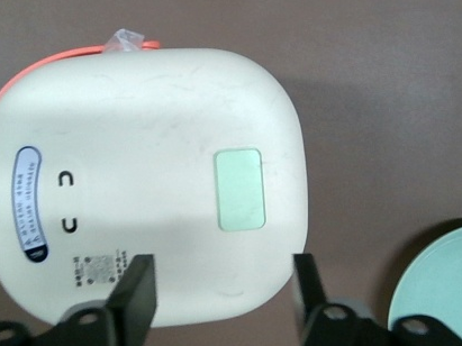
Across and up/down, how far is the button seen at (x=238, y=189) from where the TCP is pointing? Right 0.001 m, then up 0.002 m.
Estimate how much forward motion is left before the fingertips draw even with the button seen at (x=238, y=189). 0.083 m.
